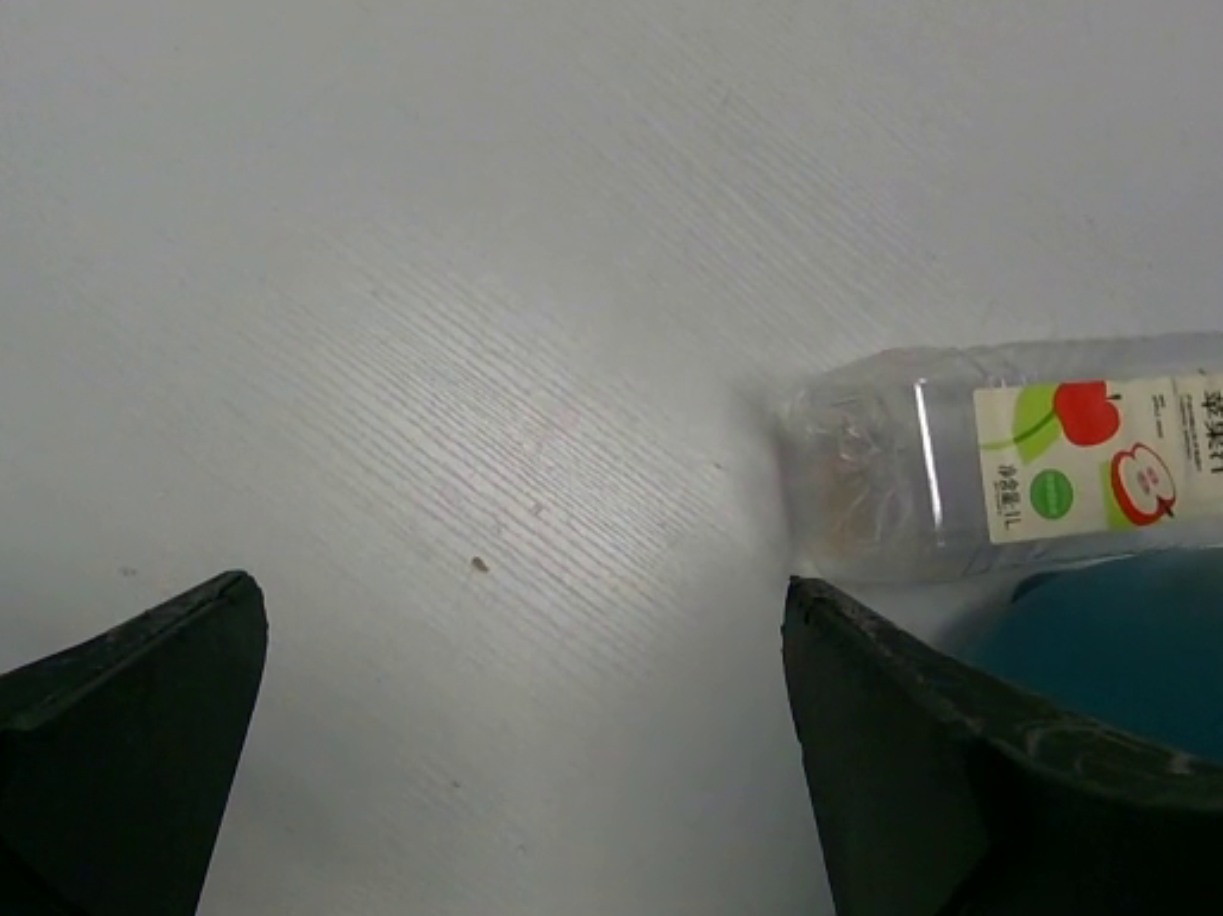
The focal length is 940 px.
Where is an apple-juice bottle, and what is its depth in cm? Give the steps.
Pixel: (933, 460)
Edge pixels: (1050, 343), (1063, 560)
Size in pixels = sqrt((1063 - 1050)^2 + (560 - 343)^2) = 217 px
Real size ≈ 7.4 cm
Distance = focal length * real size / size in pixels = 940 * 7.4 / 217 = 32.1 cm
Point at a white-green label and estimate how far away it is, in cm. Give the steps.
Pixel: (1086, 458)
Edge pixels: (1125, 380), (1141, 527)
Size in pixels = sqrt((1141 - 1125)^2 + (527 - 380)^2) = 148 px
Real size ≈ 5.0 cm
Distance = focal length * real size / size in pixels = 940 * 5.0 / 148 = 31.8 cm
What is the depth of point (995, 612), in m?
0.384
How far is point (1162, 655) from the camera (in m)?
0.280
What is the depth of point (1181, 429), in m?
0.319
